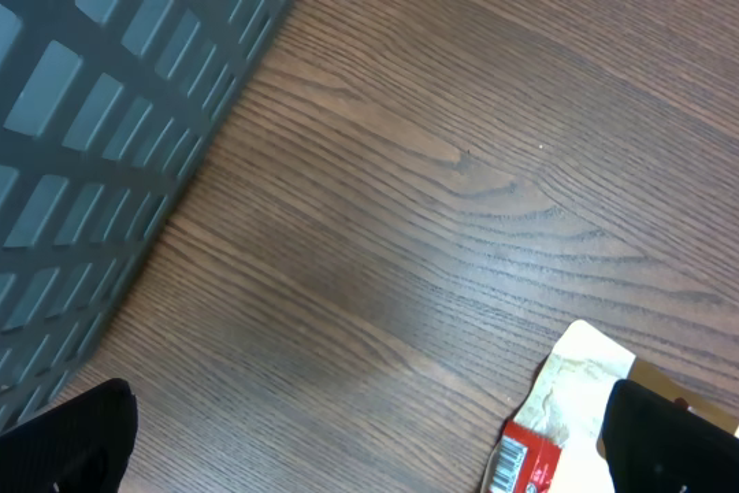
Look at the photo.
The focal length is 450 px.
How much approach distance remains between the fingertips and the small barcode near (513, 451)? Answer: Around 11.4cm.
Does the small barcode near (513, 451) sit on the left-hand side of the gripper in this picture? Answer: No.
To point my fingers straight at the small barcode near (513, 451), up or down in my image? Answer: Down.
